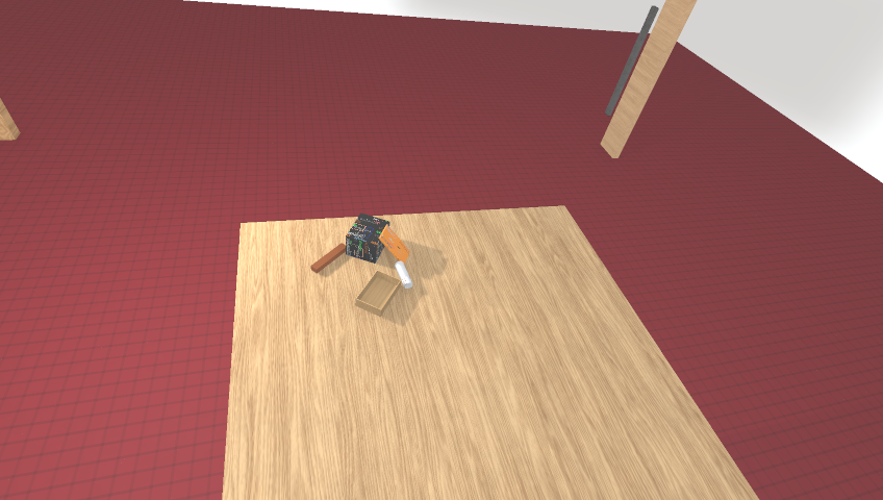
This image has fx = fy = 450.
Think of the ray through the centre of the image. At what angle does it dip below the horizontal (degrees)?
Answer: roughly 44 deg
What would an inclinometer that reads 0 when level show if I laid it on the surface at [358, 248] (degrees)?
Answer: roughly 90 deg
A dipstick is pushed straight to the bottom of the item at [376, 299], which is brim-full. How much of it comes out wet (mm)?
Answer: roughly 23 mm
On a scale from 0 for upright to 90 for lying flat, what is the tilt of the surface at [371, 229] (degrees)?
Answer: roughly 90 deg
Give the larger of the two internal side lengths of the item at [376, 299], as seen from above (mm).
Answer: roughly 94 mm
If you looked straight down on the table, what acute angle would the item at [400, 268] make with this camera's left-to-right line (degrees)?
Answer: roughly 67 deg
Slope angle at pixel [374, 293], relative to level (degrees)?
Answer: roughly 1 deg
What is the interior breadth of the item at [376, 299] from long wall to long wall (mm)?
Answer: roughly 59 mm
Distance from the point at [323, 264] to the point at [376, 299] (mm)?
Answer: roughly 153 mm
